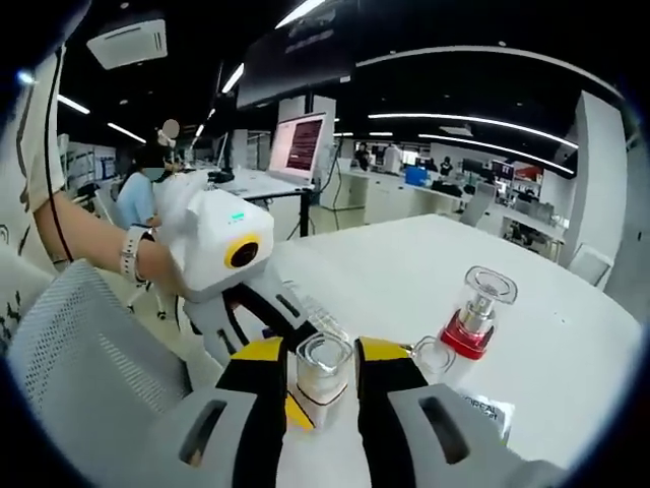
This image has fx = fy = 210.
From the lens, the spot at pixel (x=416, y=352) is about 11.0 centimeters away.
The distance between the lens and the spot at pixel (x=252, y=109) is 70.8 centimeters.
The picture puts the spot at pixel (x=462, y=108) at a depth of 305.8 centimeters.
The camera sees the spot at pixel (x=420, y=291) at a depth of 38.2 centimeters.
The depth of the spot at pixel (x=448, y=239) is 69.0 centimeters.
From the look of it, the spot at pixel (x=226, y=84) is 270.5 centimeters from the camera.
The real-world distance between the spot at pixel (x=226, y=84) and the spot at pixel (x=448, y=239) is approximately 402.0 centimeters.
